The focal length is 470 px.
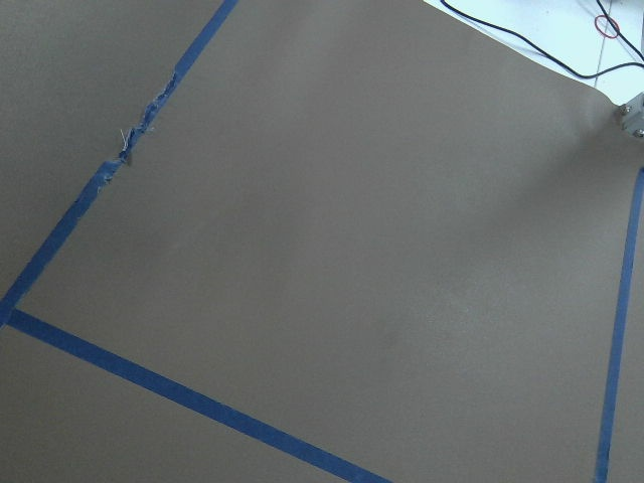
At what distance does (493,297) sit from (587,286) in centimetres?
8.9

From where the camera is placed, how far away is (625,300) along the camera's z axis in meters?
0.383

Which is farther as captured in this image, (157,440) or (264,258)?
(264,258)

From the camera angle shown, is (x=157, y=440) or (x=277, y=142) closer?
(x=157, y=440)

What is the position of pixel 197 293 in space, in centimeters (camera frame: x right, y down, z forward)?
(-8.0, 3.2, 30.1)

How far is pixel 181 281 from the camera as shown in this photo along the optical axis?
0.301 metres

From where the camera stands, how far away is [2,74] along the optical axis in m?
0.318

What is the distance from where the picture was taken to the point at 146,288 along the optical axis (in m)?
0.294

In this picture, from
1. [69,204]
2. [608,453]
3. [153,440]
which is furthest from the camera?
[608,453]

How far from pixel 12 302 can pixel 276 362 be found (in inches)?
6.28

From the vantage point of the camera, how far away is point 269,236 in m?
0.325

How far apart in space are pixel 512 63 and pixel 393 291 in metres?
0.265

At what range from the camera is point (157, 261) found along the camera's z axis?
0.302 meters

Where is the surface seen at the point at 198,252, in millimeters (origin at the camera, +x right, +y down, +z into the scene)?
(-82, 5, 310)

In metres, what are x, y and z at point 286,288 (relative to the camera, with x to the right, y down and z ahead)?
(-0.024, 0.030, 0.316)

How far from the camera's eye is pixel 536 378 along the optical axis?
1.110 feet

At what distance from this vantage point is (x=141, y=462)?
26.2 cm

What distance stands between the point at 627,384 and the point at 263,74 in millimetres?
370

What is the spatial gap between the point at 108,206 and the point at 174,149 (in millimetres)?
61

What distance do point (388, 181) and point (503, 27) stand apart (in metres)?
0.395

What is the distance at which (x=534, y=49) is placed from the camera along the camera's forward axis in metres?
0.619

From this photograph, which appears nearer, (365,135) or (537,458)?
(537,458)

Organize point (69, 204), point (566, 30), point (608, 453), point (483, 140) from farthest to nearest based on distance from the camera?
point (566, 30) > point (483, 140) > point (608, 453) > point (69, 204)
